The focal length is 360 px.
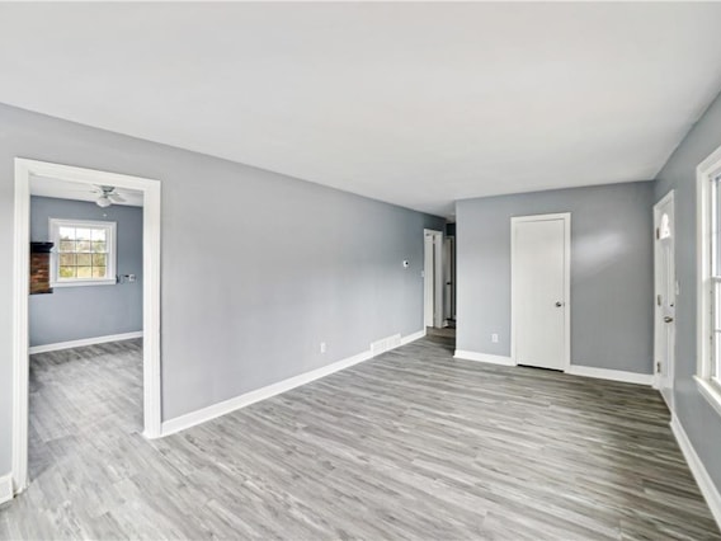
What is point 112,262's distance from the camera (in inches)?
253

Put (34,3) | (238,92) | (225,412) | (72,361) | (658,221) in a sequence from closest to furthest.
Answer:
(34,3) < (238,92) < (225,412) < (658,221) < (72,361)

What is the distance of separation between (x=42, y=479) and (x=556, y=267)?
18.9 feet

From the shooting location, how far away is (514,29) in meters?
1.57

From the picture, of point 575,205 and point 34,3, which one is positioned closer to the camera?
point 34,3

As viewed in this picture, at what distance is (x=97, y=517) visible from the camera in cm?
202

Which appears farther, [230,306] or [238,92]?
[230,306]

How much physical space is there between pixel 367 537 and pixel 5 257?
2763 millimetres

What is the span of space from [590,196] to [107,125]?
5.39 meters

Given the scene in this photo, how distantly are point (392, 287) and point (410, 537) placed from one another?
4405 millimetres

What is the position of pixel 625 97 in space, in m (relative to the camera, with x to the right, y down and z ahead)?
(1.61, -1.06, 2.26)

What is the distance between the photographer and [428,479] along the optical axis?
2.47 meters

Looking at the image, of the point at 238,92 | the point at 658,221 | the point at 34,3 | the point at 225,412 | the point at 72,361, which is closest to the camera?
the point at 34,3

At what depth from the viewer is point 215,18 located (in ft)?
4.74

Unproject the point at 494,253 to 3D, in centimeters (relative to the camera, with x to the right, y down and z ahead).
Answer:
(199, -26, 545)

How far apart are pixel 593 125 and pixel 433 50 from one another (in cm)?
169

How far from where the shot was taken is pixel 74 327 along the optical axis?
5.92 metres

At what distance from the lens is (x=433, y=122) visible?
2607mm

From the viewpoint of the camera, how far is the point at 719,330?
2.35 m

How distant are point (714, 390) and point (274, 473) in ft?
9.26

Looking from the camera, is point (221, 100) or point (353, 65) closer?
point (353, 65)

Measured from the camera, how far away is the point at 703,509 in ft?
7.32

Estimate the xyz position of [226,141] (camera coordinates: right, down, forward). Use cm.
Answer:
(-113, -108, 292)
